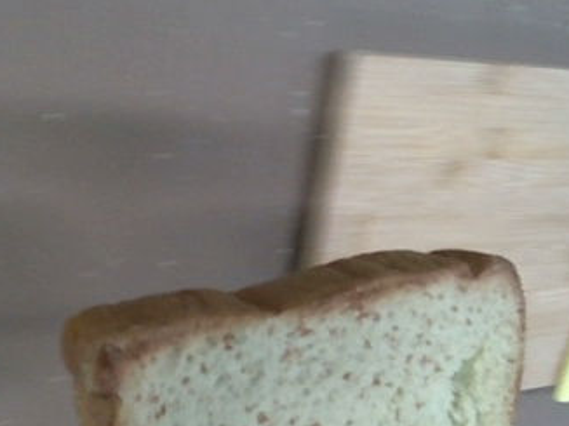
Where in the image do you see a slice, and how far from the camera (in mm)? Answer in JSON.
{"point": [326, 414], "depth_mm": 163}
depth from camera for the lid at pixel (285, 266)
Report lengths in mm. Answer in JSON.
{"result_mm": null}
